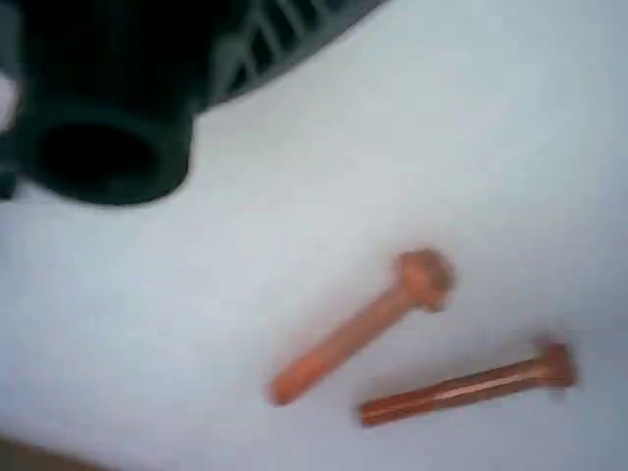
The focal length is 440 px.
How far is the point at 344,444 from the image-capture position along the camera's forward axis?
0.20 meters

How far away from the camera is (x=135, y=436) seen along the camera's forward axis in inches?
7.98

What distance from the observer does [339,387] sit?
20.4 cm

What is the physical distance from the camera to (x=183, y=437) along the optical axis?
203 mm

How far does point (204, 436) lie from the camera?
203 mm

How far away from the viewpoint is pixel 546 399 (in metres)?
0.20

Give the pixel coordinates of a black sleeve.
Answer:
(99,147)

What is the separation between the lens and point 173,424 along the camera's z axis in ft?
0.67

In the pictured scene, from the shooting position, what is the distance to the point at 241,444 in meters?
0.20
